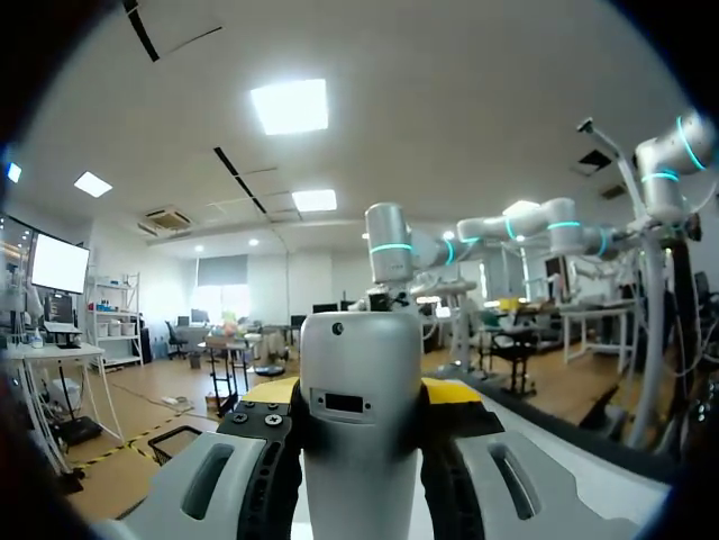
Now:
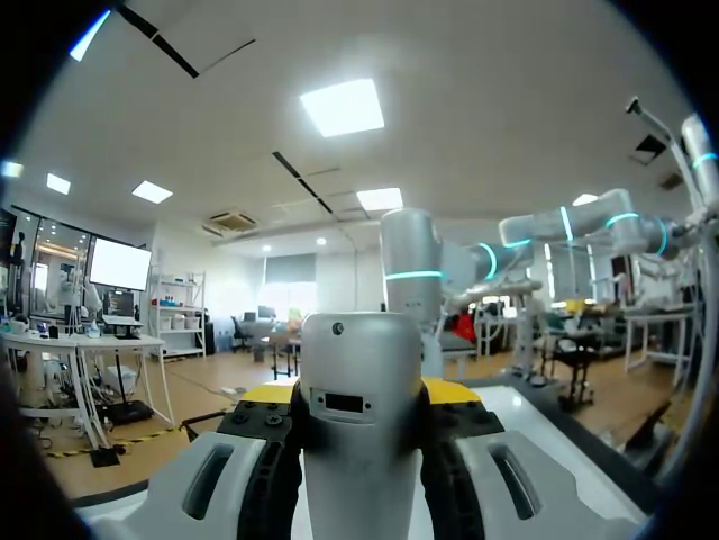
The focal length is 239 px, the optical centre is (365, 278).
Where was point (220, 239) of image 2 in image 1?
[155, 238]
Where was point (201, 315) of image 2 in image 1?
[136, 320]
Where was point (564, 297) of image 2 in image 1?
[497, 297]
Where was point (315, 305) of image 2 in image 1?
[249, 308]
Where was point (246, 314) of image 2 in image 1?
[180, 318]
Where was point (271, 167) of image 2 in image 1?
[211, 163]
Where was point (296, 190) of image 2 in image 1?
[232, 189]
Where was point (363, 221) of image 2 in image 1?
[296, 222]
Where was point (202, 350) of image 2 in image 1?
[140, 358]
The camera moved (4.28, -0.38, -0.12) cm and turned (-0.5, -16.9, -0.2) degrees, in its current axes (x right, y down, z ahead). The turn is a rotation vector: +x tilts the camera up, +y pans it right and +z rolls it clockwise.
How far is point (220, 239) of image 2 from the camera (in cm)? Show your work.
In image 1: (155, 238)
Lens distortion: too large to triangulate
Estimated depth: about 464.0 cm
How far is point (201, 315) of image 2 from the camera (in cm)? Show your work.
In image 1: (136, 320)
Lens distortion: too large to triangulate
Estimated depth: about 408.3 cm
